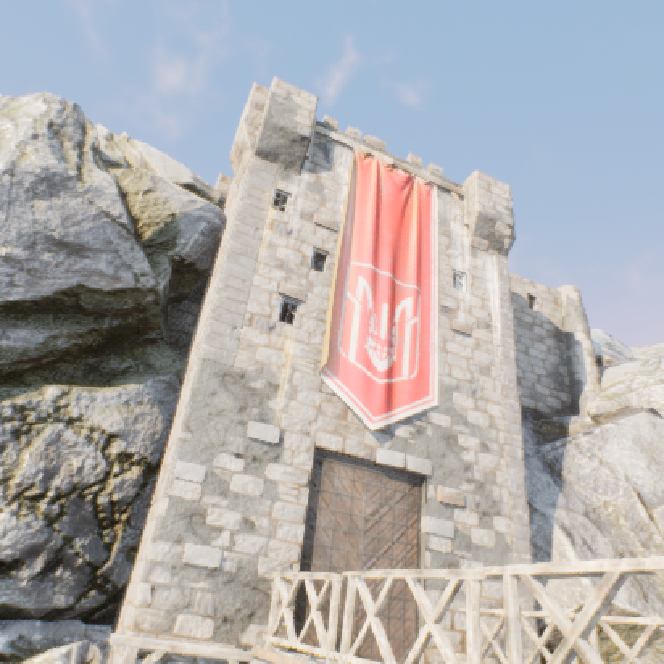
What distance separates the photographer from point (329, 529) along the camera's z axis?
1137 centimetres

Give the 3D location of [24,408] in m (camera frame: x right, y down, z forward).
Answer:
(-6.23, 1.53, 10.20)

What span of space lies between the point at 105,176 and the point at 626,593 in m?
17.1

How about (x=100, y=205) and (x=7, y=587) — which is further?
(x=100, y=205)

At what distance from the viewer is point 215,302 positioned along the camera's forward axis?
39.7 ft

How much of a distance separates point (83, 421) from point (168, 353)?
10.1 ft

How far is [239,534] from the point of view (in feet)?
33.8

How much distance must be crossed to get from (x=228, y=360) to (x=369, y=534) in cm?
504

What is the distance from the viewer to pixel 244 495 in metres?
10.7

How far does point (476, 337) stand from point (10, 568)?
12.5 metres

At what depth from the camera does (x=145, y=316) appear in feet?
44.0

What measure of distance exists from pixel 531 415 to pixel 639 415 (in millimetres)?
3390

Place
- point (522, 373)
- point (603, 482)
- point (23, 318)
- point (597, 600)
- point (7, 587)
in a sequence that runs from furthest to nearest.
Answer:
point (522, 373) → point (603, 482) → point (23, 318) → point (7, 587) → point (597, 600)

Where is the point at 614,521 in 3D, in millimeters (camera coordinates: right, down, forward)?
(8142, 5444, 15489)

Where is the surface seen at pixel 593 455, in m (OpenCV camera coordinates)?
(8.41, 3.94, 17.20)

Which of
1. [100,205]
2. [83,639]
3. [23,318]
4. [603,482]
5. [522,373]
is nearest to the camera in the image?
[83,639]

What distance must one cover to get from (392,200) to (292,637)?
12.0m

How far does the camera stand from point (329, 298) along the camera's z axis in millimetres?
13649

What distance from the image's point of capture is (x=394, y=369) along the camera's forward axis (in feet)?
44.3

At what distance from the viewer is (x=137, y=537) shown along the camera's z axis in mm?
11063

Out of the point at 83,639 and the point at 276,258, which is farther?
the point at 276,258

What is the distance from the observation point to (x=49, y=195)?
38.6ft

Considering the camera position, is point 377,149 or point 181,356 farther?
point 377,149
